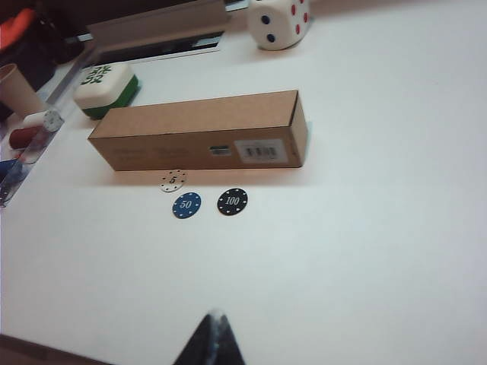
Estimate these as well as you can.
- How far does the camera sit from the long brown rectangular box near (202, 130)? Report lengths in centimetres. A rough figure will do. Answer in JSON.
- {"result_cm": 41}
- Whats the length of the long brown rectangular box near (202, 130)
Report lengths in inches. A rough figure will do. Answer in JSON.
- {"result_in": 12}
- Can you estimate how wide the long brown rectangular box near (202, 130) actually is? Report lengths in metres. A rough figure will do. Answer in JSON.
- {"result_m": 0.09}
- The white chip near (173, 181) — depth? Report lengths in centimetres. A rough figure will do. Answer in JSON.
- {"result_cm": 47}
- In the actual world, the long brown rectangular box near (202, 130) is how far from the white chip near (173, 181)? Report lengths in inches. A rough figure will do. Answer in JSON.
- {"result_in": 4}
